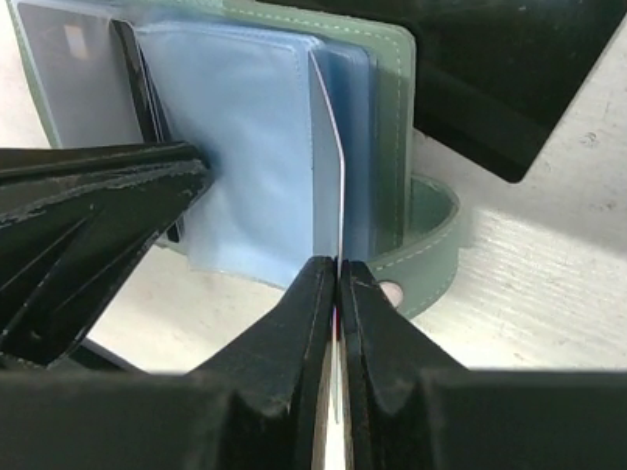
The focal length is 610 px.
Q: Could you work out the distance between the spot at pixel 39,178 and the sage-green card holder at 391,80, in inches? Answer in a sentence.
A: Between the spot at pixel 39,178 and the sage-green card holder at 391,80, the distance is 4.0 in.
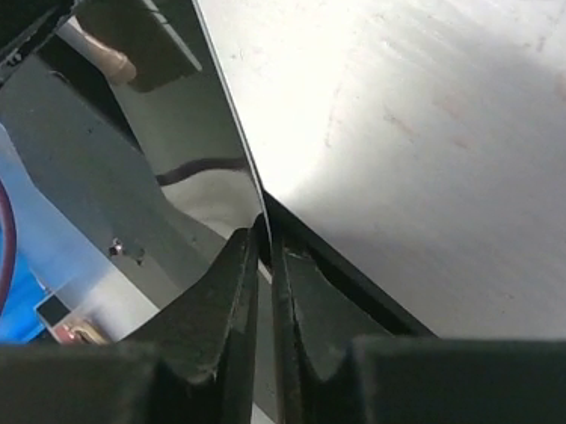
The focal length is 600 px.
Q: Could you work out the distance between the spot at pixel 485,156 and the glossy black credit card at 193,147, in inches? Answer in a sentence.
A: Between the spot at pixel 485,156 and the glossy black credit card at 193,147, the distance is 3.2 in.
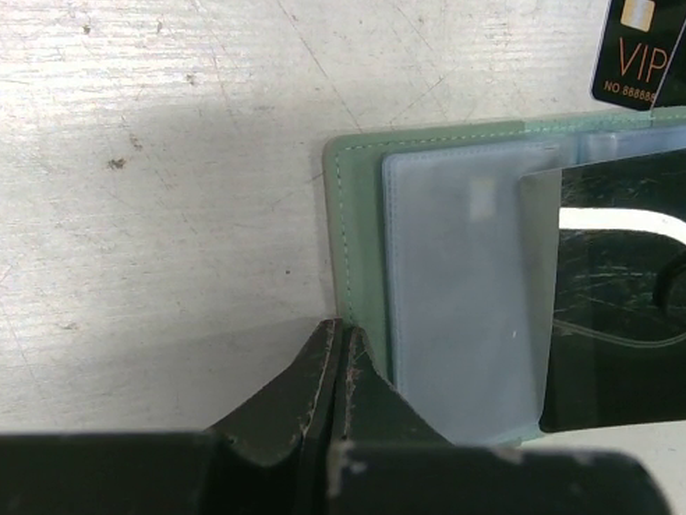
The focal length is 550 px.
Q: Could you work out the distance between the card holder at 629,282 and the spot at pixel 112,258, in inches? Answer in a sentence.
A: Between the card holder at 629,282 and the spot at pixel 112,258, the distance is 5.4 in.
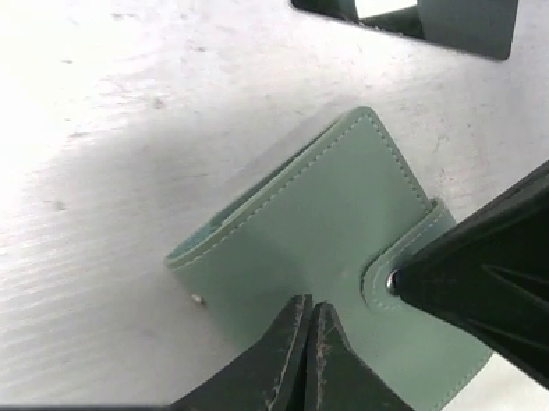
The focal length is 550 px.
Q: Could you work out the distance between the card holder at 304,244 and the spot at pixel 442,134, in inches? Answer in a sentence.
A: Between the card holder at 304,244 and the spot at pixel 442,134, the distance is 2.6 in.
